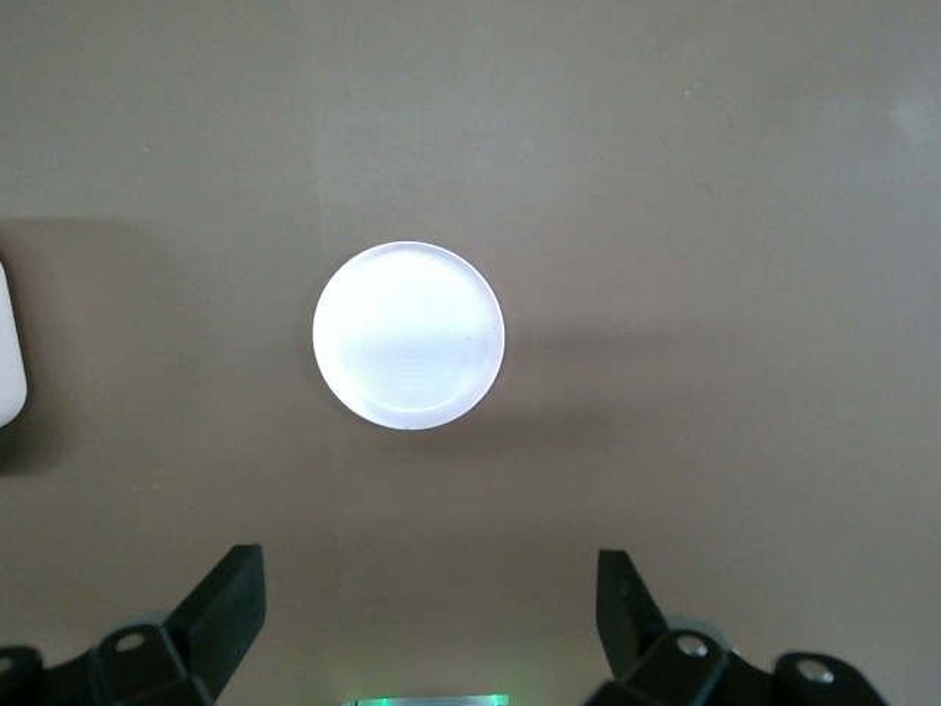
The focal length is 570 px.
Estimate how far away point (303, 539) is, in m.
0.617
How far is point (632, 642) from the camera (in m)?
0.119
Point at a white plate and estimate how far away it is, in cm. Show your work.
Pixel: (406, 316)
Edge pixels: (313, 335), (503, 335)
Apparent size = 503 - 313 = 190 px
Real size ≈ 18.5 cm
Distance from the camera = focal length × real size / apparent size = 570 × 18.5 / 190 = 55.5 cm
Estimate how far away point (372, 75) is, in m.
0.518
